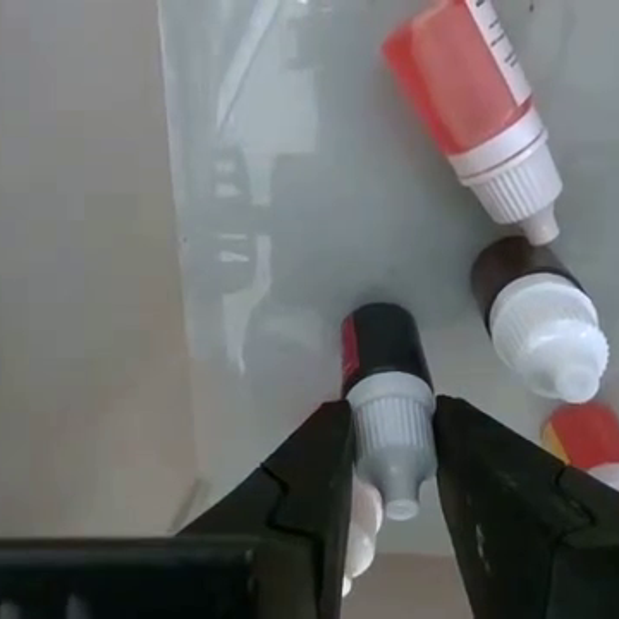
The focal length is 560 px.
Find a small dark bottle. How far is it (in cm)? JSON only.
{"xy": [386, 353], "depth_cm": 10.6}
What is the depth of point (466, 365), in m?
0.124
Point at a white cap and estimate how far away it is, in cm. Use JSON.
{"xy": [535, 310], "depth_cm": 8.9}
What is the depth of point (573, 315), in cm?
8.7
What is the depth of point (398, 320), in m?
0.115
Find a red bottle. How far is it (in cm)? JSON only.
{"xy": [470, 90], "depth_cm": 8.9}
